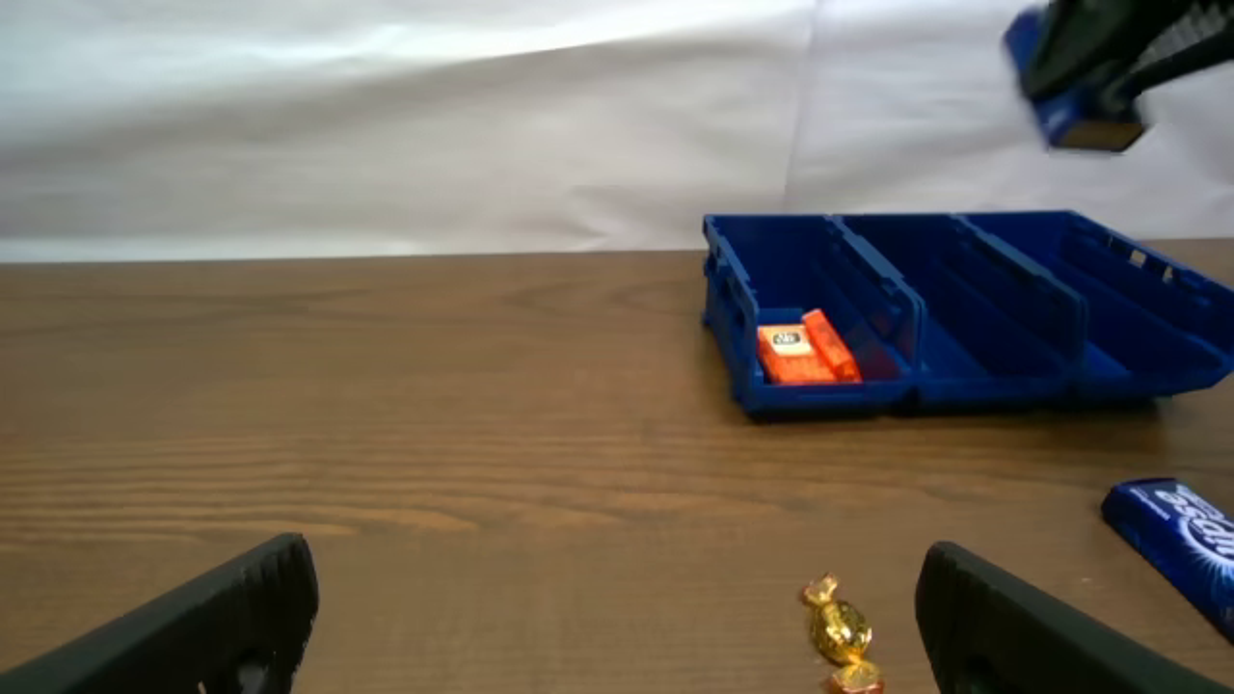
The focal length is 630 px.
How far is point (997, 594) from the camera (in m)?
0.075
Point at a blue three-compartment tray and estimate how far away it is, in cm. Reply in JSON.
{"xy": [1013, 309], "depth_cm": 40.8}
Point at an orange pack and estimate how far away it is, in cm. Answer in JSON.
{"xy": [795, 367], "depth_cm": 38.9}
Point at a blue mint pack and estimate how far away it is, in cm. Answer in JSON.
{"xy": [1180, 531], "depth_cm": 28.6}
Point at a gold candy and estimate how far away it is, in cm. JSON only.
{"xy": [841, 635], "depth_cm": 25.7}
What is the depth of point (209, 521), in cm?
32.4
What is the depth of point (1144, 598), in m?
0.283
